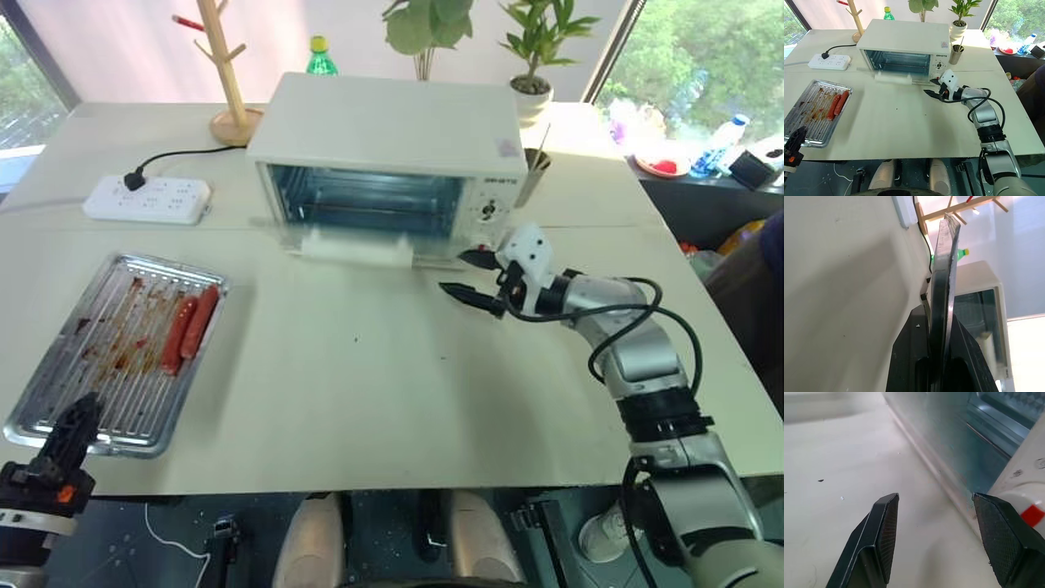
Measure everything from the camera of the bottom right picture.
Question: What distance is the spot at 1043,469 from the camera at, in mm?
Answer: 82 mm

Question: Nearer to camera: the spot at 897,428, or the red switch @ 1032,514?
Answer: The red switch @ 1032,514

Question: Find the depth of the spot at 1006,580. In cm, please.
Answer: 6.5 cm

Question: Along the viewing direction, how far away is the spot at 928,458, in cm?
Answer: 23.7 cm

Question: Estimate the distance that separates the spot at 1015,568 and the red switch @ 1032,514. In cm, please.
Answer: 4.2 cm

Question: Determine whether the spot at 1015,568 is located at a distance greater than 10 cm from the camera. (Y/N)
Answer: N

